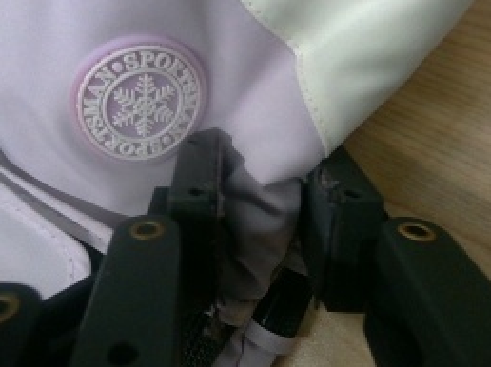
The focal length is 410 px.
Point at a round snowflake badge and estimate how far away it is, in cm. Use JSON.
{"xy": [139, 101], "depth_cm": 8.8}
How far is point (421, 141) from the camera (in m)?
0.113
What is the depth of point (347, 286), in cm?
7.8
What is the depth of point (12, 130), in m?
0.097
